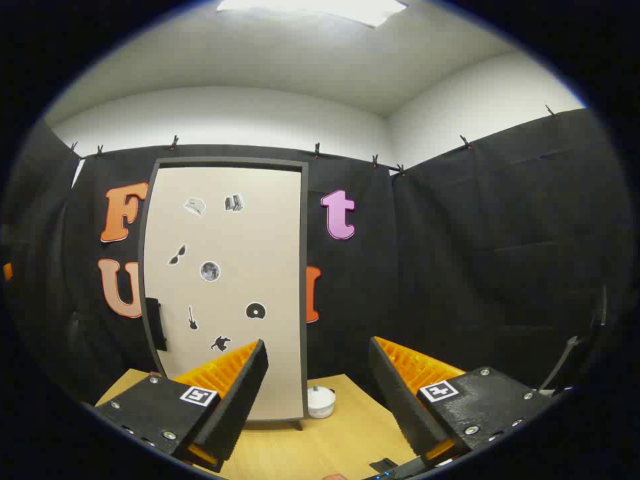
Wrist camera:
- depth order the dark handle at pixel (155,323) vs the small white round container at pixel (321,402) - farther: the small white round container
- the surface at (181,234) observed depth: 426 mm
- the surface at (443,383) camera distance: 68 mm
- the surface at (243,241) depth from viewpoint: 472 mm
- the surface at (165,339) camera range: 367 mm
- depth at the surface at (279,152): 1104 mm
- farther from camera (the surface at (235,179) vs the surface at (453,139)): the surface at (453,139)
